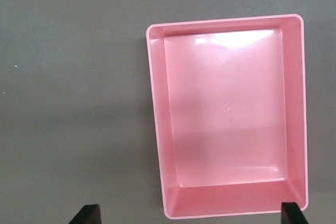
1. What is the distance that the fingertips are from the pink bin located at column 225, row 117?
42.2 cm
